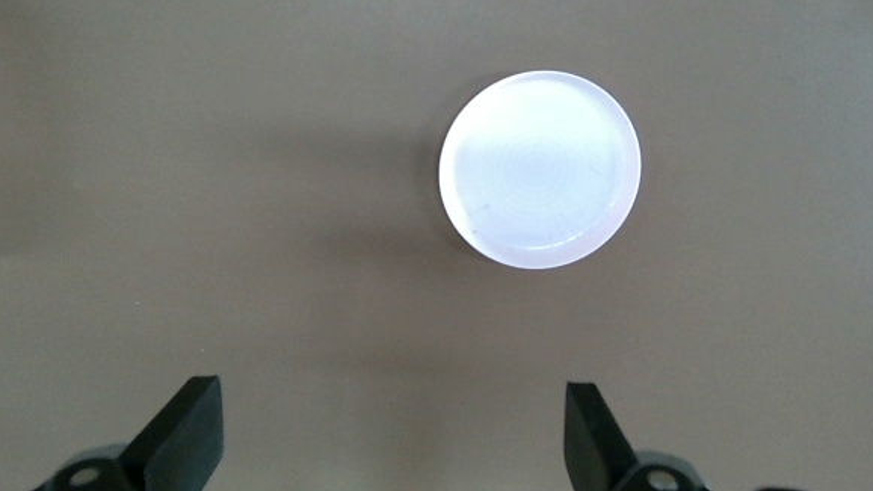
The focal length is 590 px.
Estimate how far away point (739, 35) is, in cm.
52.9
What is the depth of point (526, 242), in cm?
55.8
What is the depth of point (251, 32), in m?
0.516
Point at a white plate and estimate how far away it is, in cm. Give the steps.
Location: (542, 156)
Edges: (440, 169), (639, 169)
Apparent span = 639 - 440 = 199 px
Real span ≈ 18.4 cm
Depth = focal length × real span / apparent span = 590 × 18.4 / 199 = 54.6 cm
